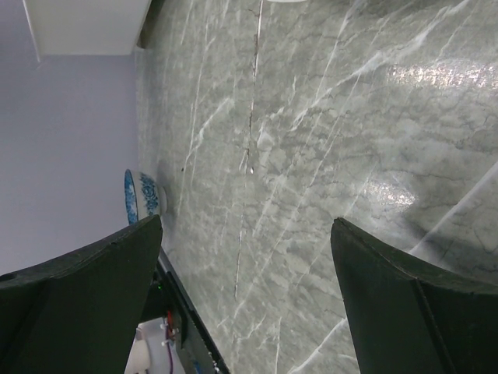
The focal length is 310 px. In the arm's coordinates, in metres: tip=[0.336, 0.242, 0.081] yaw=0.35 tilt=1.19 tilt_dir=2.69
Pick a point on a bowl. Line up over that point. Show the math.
Bowl: at (140, 195)
Going straight down, the gripper lands at: (345, 208)
Error right in the image: about -0.370 m
Error up in the image: about -0.046 m, after correcting for the viewing angle (in raw pixels, the point is above the landing spot)
Image right, in the arm's axes = (cos(yaw), sin(yaw)) = (cos(0.35), sin(0.35)) = (0.939, 0.343)
Image up, in the arm's axes = (-sin(yaw), cos(yaw)) = (-0.343, 0.939)
Move = error right * image right + error up * image up = -0.370 * (0.939, 0.343) + (-0.046) * (-0.343, 0.939) = (-0.332, -0.170) m
New position = tip + move = (0.336, 0.242) + (-0.332, -0.170) = (0.004, 0.072) m
Distance to move = sqrt((-0.332)^2 + (-0.170)^2) = 0.373 m
Lined up to begin with (within 0.02 m)? 0.373 >= 0.02, so no
